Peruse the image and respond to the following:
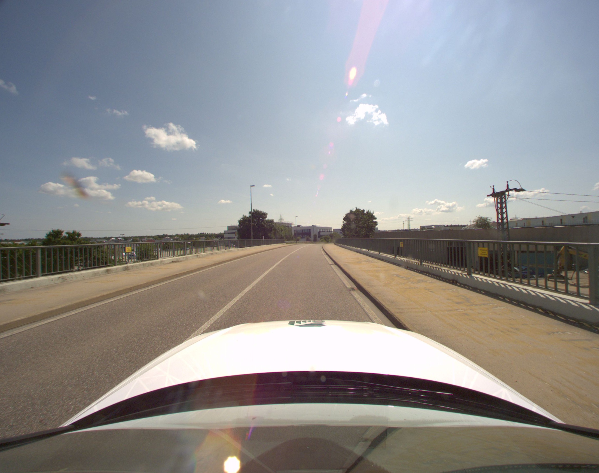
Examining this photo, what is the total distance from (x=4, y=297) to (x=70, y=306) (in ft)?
6.66

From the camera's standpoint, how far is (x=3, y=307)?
444 centimetres

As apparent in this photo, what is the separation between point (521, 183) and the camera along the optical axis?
17.7 m

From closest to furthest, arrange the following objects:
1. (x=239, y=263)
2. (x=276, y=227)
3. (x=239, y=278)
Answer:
1. (x=239, y=278)
2. (x=239, y=263)
3. (x=276, y=227)

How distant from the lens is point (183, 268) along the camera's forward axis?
32.2ft

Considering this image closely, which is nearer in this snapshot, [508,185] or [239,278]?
[239,278]

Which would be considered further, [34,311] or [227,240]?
[227,240]

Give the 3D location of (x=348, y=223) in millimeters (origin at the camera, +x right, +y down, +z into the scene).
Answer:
(10722, -2624, 53142)

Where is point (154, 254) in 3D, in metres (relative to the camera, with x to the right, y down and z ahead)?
(-7.54, 0.95, 11.36)

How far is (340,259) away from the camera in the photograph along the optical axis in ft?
42.1

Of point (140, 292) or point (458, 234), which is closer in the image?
point (140, 292)

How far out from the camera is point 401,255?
399 inches

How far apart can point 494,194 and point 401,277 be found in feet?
63.0

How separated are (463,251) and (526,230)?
224ft

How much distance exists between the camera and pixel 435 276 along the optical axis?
6.90 metres

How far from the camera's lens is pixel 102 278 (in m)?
7.66

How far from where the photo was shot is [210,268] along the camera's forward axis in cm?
1067

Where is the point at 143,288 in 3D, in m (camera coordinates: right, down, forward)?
(-4.79, 1.57, 6.69)

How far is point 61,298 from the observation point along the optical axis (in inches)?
200

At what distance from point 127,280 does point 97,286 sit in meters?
0.81

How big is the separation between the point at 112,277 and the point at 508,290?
1118 centimetres

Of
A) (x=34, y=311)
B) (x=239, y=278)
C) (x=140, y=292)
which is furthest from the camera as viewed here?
(x=239, y=278)

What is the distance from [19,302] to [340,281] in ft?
25.7
